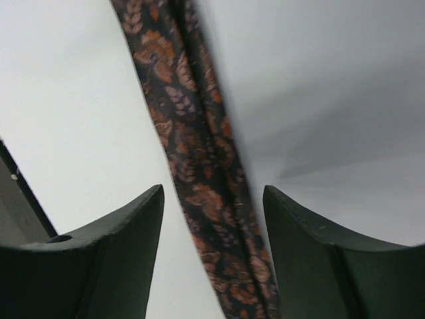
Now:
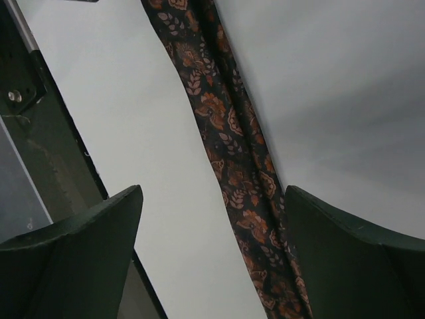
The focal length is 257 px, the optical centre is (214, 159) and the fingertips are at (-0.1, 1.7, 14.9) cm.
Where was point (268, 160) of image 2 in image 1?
[225, 123]
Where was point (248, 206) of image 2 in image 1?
[200, 179]
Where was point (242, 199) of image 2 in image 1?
[192, 170]
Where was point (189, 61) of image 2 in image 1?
out of view
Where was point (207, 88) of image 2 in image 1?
[151, 23]
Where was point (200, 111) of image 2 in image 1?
[141, 56]
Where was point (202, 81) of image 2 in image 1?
[144, 13]
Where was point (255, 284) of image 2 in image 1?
[206, 266]
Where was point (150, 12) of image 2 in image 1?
out of view
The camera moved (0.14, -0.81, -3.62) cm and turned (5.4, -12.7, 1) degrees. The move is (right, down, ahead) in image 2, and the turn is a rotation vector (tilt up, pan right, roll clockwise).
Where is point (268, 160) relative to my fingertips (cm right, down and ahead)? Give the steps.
Same point in image 1: (225, 123)
Lens distortion: small
With the camera's turn undone = (225, 123) rotated by (-5.4, 12.7, -1) degrees = (283, 146)
Disparity in x = 283 - 268 = 15 px
Pixels from centre = 283 - 214 = 69 px
Depth = (focal length × move right - pixels from centre × move ahead) / disparity = (257 × 0.14 - 69 × (-3.62)) / 15 = (35.98 - (-249.78)) / 15 = 285.76 / 15 = 19.1 cm
Right of the camera = (x - centre x) × depth / focal length = (268 - 214) × 19.1 / 257 = 4.0 cm
Down from the camera = (y - centre y) × depth / focal length = (160 - 159) × 19.1 / 257 = 0.1 cm
Offset = (right, down, depth) - fingertips = (4.0, 0.1, 19.1) - (-0.1, 1.7, 14.9) = (4.1, -1.6, 4.2) cm
Would the fingertips close on that exact spot? no
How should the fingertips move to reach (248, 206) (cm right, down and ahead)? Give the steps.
Same point in image 1: (200, 179)
Lens distortion: small
With the camera's turn undone = (200, 179) rotated by (-5.4, 12.7, -1) degrees = (258, 204)
Disparity in x = 258 - 248 = 10 px
Pixels from centre = 258 - 214 = 44 px
Depth = (focal length × move right - pixels from centre × move ahead) / disparity = (257 × 0.14 - 44 × (-3.62)) / 10 = (35.98 - (-159.28)) / 10 = 195.26 / 10 = 19.5 cm
Right of the camera = (x - centre x) × depth / focal length = (248 - 214) × 19.5 / 257 = 2.6 cm
Down from the camera = (y - centre y) × depth / focal length = (206 - 159) × 19.5 / 257 = 3.6 cm
Offset = (right, down, depth) - fingertips = (2.6, 3.6, 19.5) - (-0.1, 1.7, 14.9) = (2.7, 1.9, 4.6) cm
Would the fingertips close on that exact spot? no
